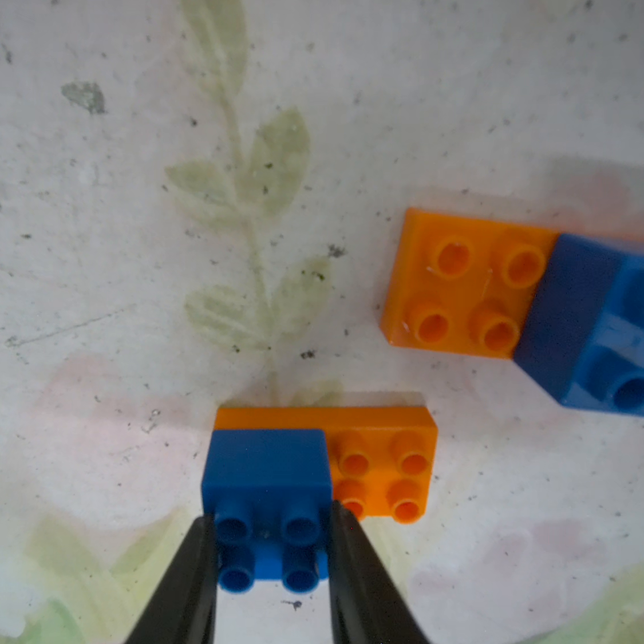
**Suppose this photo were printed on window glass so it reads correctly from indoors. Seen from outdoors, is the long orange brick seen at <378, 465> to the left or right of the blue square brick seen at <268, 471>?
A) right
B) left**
B

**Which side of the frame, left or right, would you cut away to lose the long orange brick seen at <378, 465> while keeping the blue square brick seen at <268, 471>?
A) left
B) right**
B

